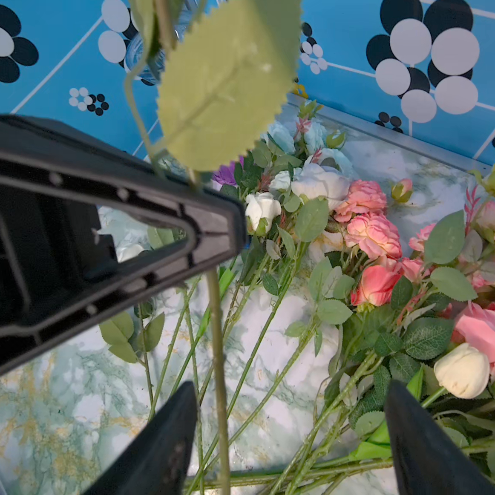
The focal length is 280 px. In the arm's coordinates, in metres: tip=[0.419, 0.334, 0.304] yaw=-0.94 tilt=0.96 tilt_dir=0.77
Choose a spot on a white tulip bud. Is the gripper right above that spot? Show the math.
White tulip bud: pixel (461, 369)
Where the gripper would land: (328, 397)
Error right in the picture ≈ 0.118 m
Error up in the picture ≈ 0.021 m
Picture right, in the arm's axes = (cos(yaw), sin(yaw)) = (cos(-0.94), sin(-0.94)) = (0.590, -0.808)
Picture up, in the arm's axes = (-sin(yaw), cos(yaw)) = (0.808, 0.590)
Move = error right × picture right + error up × picture up = 0.118 × (0.590, -0.808) + 0.021 × (0.808, 0.590) = (0.087, -0.083) m
New position = tip + move = (0.419, 0.334) + (0.087, -0.083) = (0.506, 0.251) m
Distance to move = √(0.087² + (-0.083)²) = 0.120 m
Lined up (within 0.02 m)? 0.120 ≥ 0.02, so no
